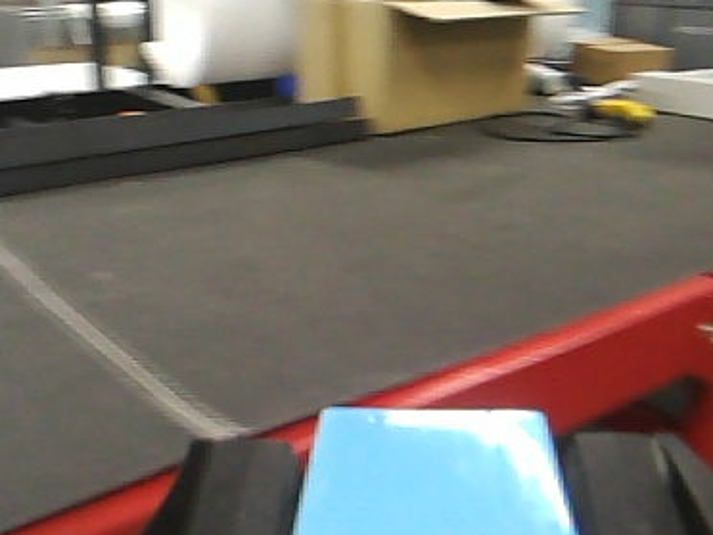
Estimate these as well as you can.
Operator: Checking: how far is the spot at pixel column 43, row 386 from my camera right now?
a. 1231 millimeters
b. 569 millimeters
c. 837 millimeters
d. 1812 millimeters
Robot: c
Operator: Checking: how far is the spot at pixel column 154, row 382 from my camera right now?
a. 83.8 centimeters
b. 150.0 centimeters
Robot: a
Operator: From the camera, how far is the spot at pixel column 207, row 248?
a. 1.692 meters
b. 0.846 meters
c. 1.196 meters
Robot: c
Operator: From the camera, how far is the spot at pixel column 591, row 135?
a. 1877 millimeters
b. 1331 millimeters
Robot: a
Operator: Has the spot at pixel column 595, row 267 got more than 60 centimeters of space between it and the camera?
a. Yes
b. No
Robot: a
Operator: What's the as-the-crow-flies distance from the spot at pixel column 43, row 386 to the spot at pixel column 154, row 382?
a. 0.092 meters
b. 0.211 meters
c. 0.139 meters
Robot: a
